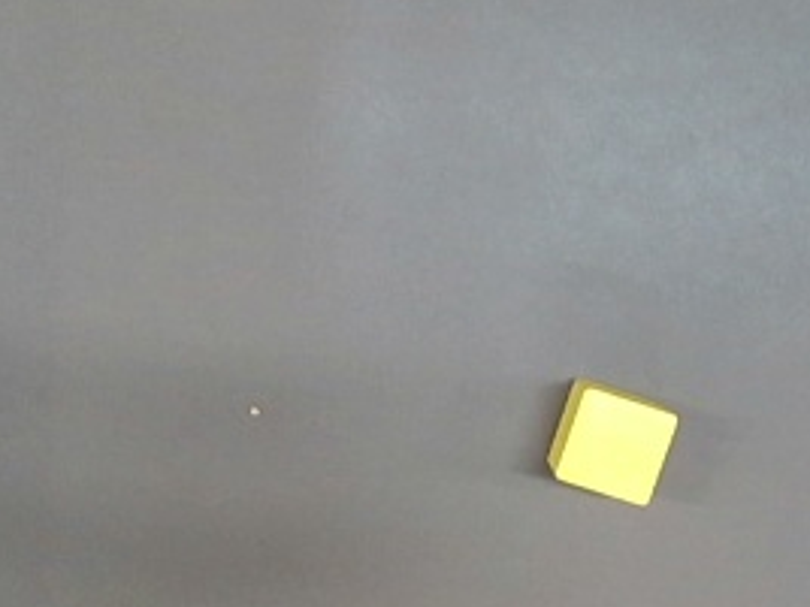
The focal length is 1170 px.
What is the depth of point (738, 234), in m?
0.618
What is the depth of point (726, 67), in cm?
60.4
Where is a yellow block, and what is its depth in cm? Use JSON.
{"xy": [615, 436], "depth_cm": 59.3}
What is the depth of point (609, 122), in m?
0.611
